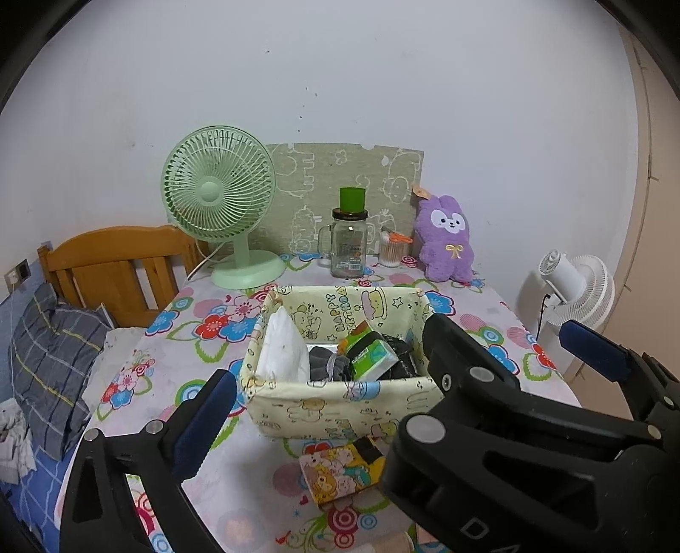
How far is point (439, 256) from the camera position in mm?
540

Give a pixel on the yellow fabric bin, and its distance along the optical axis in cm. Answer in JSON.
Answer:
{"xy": [340, 409], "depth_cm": 20.7}

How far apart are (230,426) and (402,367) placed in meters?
0.207

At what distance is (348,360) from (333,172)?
1.518 ft

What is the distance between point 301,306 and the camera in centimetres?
32.2

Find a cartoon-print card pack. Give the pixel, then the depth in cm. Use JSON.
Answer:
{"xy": [340, 472], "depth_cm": 19.3}

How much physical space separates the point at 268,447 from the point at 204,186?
38.2 centimetres

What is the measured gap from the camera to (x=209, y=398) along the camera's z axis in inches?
3.30

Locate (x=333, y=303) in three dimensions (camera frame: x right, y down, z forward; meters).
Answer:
(-0.011, 0.008, 0.324)

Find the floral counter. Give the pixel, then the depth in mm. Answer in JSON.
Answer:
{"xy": [199, 323], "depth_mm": 403}

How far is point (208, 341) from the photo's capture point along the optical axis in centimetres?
36.3

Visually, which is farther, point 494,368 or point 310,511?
point 310,511

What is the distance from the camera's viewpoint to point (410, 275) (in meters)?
0.575

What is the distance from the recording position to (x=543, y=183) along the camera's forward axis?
22.62 inches

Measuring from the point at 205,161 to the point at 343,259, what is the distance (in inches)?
12.78

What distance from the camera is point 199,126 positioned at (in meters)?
0.474

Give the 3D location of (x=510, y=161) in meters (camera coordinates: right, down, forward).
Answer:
(0.470, -0.380, 0.549)

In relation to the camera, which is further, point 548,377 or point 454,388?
point 548,377

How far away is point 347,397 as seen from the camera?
0.197 metres

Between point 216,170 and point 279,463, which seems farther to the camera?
point 216,170
